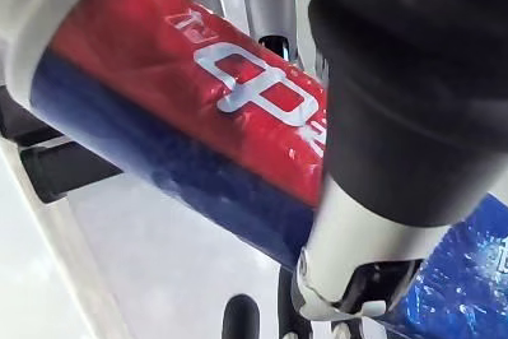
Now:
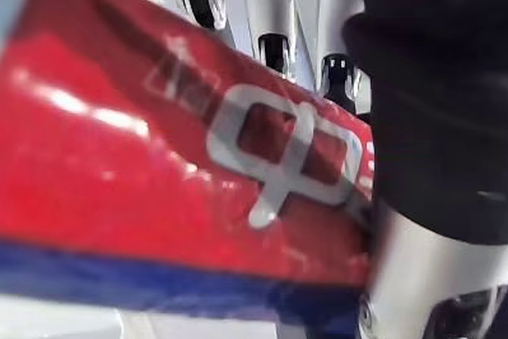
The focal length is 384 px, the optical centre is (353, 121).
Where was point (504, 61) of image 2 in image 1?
on the gripper
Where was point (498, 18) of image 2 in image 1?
on the gripper
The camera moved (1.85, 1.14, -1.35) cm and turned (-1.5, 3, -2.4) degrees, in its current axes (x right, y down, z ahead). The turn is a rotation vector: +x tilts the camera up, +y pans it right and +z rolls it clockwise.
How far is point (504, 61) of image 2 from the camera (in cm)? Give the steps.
Same point in image 1: it moves with the camera, so can't triangulate
Depth ≈ 5.4 cm
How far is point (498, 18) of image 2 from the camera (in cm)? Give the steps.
Same point in image 1: it moves with the camera, so can't triangulate
Depth ≈ 5.2 cm
